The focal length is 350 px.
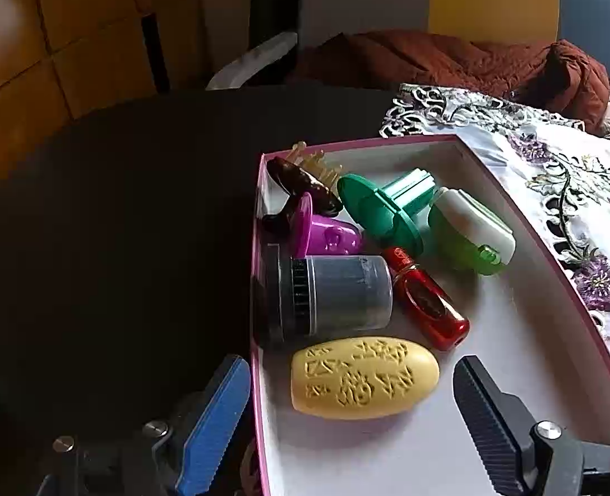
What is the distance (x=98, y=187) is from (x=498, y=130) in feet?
1.65

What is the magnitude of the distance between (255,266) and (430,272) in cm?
11.6

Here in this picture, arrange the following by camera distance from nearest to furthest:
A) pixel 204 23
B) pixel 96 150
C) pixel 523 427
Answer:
1. pixel 523 427
2. pixel 96 150
3. pixel 204 23

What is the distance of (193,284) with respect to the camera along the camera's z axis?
0.804 feet

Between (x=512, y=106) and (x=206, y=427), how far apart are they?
0.52 metres

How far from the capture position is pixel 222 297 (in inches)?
9.21

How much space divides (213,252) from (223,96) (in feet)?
1.16

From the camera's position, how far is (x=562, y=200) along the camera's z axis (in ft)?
0.88

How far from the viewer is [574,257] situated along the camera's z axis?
0.22m

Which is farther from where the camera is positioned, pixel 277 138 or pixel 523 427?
pixel 277 138

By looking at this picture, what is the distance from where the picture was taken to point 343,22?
83.9 centimetres

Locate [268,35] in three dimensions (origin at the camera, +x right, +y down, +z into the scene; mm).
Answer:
(-143, -704, 987)

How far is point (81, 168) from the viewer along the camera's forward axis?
0.42m

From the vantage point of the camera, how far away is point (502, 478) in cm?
5.9

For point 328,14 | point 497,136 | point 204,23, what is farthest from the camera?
point 204,23

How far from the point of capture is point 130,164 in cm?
39.5

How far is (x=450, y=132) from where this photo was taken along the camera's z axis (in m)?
0.36

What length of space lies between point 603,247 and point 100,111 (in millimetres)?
852

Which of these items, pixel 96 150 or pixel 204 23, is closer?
pixel 96 150

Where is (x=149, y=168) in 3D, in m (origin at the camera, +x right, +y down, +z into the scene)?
(-0.189, -0.095, 0.378)

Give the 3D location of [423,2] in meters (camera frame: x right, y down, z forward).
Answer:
(0.296, -0.685, 0.734)

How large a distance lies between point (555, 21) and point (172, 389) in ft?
3.72
